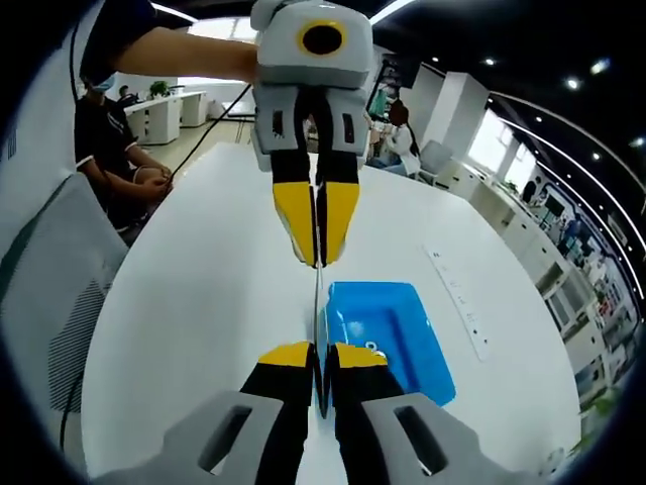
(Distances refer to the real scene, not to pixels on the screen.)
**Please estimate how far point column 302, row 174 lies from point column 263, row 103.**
6.0 centimeters.

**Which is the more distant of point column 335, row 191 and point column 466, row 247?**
Point column 466, row 247.

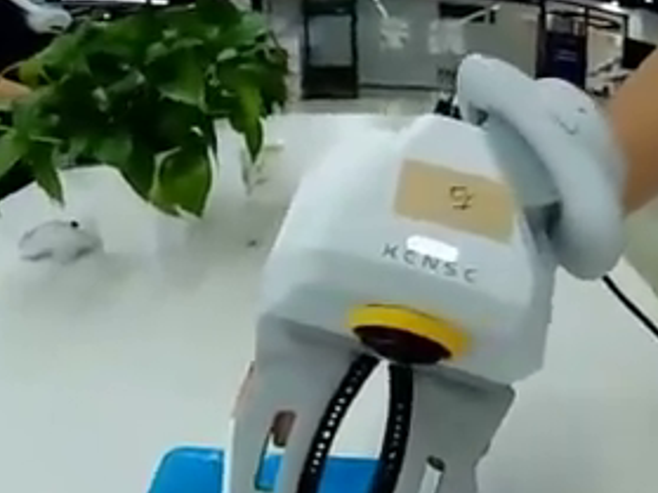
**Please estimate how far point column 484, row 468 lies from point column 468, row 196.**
23.3 centimeters.

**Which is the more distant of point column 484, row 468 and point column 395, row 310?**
Point column 484, row 468.

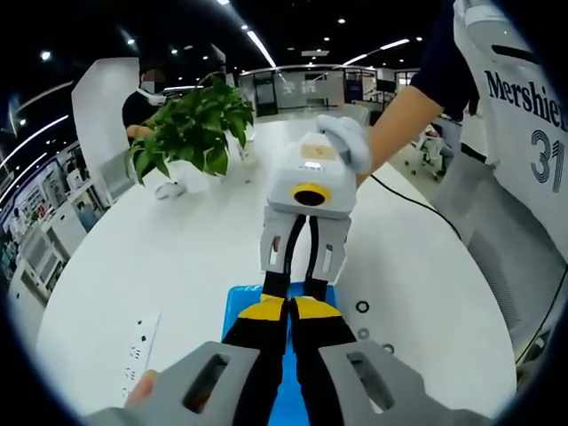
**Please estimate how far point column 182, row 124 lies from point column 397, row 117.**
43.6 centimeters.

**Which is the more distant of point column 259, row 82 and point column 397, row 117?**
Point column 259, row 82.

